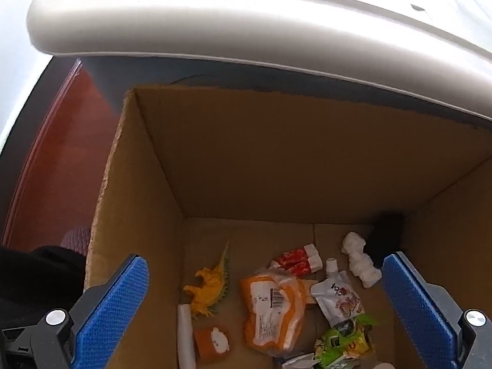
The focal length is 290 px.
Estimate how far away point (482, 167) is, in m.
0.267
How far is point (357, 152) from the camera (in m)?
0.257
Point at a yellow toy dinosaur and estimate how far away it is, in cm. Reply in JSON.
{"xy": [210, 287], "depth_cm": 38.0}
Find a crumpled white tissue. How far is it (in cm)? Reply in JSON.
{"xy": [360, 258], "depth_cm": 42.9}
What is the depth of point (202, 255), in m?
0.421
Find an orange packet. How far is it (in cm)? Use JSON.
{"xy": [272, 310], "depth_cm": 36.4}
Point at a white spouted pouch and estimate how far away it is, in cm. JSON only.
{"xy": [336, 296], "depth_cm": 39.2}
